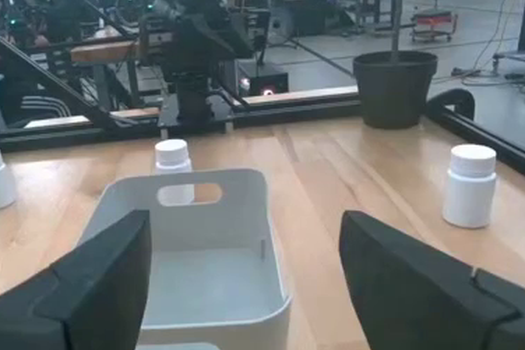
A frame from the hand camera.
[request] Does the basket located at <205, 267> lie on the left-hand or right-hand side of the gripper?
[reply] Left.
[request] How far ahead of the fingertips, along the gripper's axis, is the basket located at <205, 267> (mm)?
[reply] About 258mm.
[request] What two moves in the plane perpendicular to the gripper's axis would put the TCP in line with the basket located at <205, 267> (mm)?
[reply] 11mm to the left / 175mm down.
